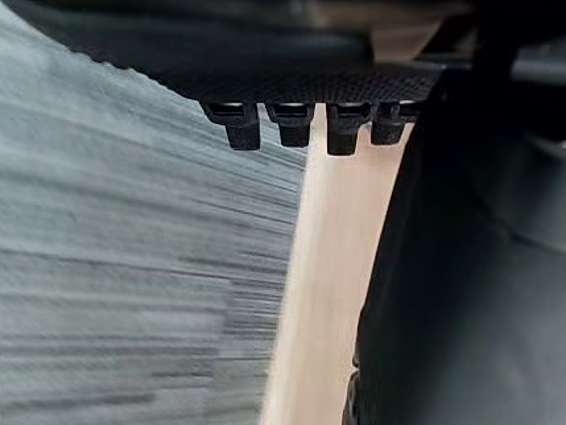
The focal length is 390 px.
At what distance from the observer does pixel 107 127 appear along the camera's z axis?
1.909 feet

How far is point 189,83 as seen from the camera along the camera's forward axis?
0.247 feet

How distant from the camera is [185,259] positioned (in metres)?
0.642

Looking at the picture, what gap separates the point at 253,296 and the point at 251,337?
0.072m

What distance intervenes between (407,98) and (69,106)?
58.1 centimetres

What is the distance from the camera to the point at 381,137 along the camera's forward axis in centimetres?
13.7

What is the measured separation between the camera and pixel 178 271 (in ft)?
2.088

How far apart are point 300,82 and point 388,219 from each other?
0.029 meters

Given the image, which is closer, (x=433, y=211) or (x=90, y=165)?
(x=433, y=211)

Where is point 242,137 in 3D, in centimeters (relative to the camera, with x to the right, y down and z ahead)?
(-1.7, -3.2, 16.9)

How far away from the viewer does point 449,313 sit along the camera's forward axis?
0.045 m

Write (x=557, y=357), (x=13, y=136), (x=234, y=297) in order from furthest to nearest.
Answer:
(x=234, y=297)
(x=13, y=136)
(x=557, y=357)

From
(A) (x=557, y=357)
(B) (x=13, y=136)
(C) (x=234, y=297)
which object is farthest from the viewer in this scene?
(C) (x=234, y=297)

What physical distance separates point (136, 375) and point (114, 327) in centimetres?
8.1

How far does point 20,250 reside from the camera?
0.528 meters

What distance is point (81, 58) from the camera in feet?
1.856

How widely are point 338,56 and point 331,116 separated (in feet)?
0.264

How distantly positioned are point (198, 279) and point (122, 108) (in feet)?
0.925

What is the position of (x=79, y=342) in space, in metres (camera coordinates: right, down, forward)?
(-0.275, 0.177, 0.563)

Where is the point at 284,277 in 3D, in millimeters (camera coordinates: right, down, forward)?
(4, 123, 749)

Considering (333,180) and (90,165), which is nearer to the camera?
(90,165)

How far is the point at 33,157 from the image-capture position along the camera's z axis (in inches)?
21.07

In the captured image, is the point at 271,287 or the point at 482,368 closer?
the point at 482,368
